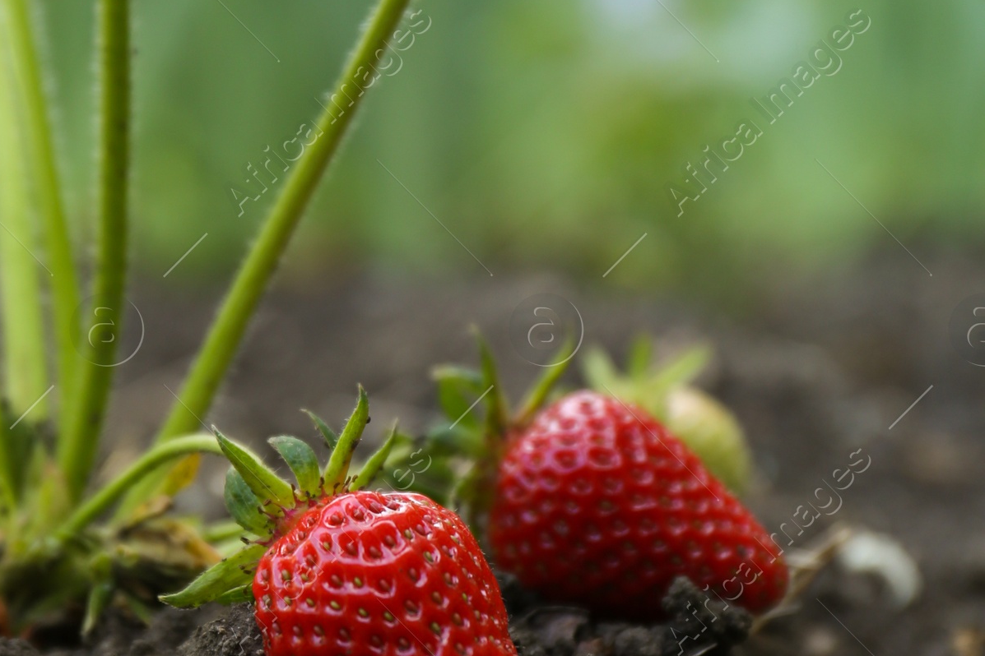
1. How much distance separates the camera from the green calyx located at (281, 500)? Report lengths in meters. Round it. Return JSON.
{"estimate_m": 0.19}
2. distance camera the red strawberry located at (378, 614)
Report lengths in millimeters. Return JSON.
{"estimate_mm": 172}
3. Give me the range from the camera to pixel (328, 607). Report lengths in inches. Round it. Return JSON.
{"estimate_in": 7}
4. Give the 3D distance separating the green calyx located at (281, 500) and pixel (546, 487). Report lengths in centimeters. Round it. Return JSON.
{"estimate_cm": 3}
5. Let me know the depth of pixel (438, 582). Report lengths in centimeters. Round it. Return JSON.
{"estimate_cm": 17}
